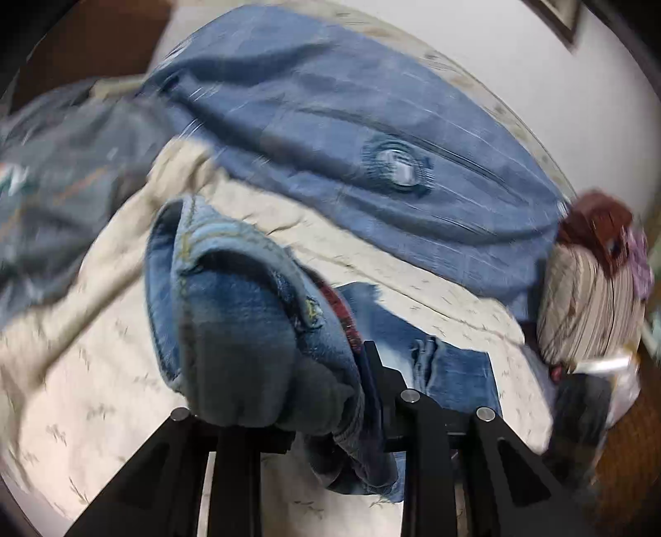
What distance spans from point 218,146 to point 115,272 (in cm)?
29.2

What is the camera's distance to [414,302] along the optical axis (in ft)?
1.285

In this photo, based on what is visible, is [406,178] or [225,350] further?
[406,178]

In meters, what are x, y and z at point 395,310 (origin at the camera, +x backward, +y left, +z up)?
(-0.358, -0.094, -0.038)

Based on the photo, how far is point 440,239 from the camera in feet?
1.574

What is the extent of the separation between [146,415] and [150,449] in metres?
0.125

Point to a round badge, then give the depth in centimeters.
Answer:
[397, 169], 42.3 centimeters

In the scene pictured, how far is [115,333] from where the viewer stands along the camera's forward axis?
0.157 metres

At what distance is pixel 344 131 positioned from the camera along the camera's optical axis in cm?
40.2

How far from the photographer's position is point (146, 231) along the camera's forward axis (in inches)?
9.38

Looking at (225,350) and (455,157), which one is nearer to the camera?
(225,350)

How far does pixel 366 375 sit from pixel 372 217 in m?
0.390

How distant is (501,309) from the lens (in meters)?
0.498

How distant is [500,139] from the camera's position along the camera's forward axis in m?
0.438

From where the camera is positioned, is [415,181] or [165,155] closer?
[165,155]

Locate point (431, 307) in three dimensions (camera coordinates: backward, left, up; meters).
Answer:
(-0.406, -0.173, -0.041)

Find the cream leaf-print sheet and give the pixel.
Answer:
(103, 393)

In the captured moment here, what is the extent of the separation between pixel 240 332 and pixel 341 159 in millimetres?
403

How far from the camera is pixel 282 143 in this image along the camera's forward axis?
36.4 cm
